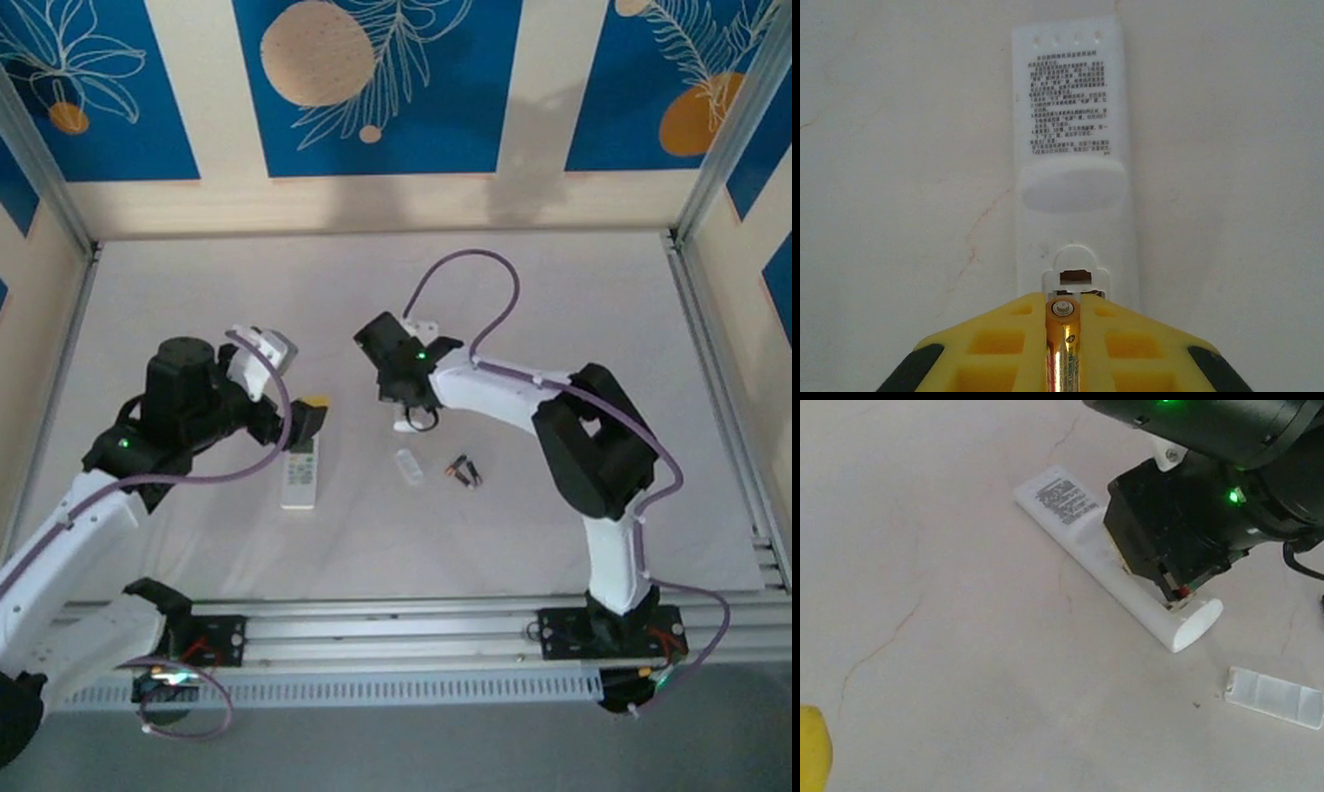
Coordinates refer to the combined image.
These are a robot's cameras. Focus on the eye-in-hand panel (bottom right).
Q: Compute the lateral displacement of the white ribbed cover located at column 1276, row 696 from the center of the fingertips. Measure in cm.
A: 12.2 right
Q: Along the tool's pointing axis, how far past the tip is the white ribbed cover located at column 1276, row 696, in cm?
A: 18.2
